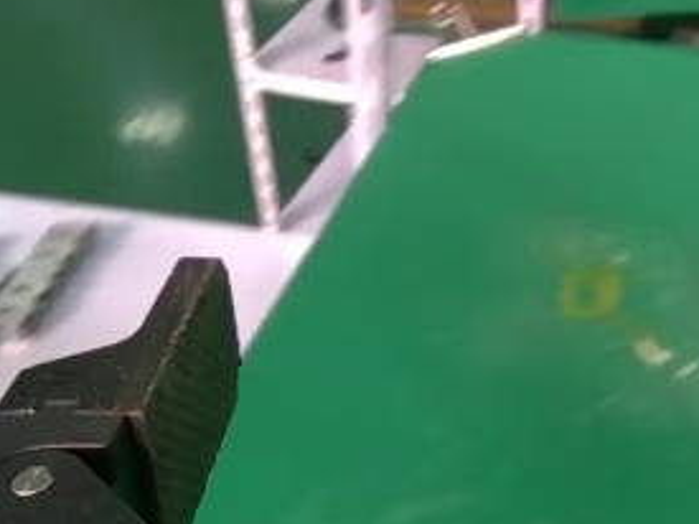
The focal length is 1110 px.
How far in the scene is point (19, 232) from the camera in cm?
82.6

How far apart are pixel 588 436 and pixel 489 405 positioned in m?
0.05

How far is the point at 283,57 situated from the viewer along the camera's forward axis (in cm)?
170.5

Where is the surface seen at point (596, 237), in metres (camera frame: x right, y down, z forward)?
(0.138, -0.013, 0.603)

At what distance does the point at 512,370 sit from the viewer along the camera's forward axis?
1.736 feet

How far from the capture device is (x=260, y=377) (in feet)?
1.76

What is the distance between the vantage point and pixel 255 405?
0.52 metres

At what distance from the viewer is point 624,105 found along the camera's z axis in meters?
0.71

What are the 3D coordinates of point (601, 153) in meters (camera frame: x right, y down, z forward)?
(0.156, -0.067, 0.667)

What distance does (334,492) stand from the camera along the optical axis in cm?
48.0

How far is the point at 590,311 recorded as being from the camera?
0.56 meters

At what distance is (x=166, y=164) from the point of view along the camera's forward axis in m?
2.15

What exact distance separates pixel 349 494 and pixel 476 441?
0.204 feet

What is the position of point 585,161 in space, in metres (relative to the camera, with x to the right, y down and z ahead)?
(0.146, -0.061, 0.662)
